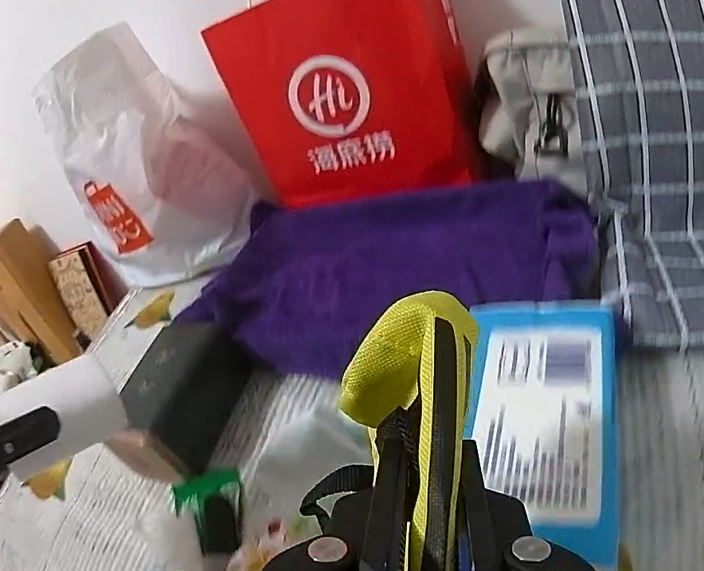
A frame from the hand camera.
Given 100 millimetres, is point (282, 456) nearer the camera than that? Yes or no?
No
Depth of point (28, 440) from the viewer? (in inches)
Roughly 7.9 inches
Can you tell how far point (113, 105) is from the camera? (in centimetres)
Roughly 45.8 centimetres
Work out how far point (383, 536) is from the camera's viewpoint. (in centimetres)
Roughly 7.5 centimetres
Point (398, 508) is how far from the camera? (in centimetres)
Roughly 8.4 centimetres
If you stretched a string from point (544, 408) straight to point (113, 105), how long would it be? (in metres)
Roughly 0.496 metres
